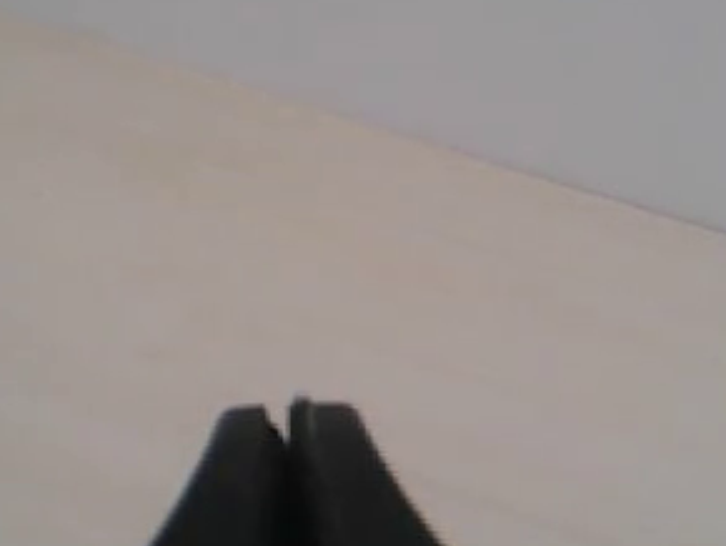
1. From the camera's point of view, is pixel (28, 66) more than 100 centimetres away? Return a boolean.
False
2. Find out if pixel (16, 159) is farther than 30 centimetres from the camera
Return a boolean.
True
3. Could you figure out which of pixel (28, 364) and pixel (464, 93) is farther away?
Pixel (464, 93)
